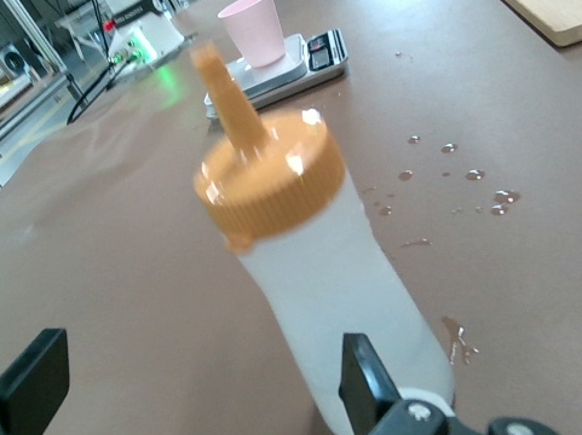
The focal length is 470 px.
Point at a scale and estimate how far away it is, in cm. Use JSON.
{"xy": [313, 62], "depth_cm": 61.8}
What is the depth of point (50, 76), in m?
2.072
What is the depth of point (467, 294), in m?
0.265
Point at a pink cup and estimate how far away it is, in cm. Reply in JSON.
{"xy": [252, 24], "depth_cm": 60.1}
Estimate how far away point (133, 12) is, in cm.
114.1
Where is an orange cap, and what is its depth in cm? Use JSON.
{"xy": [276, 170], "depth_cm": 14.7}
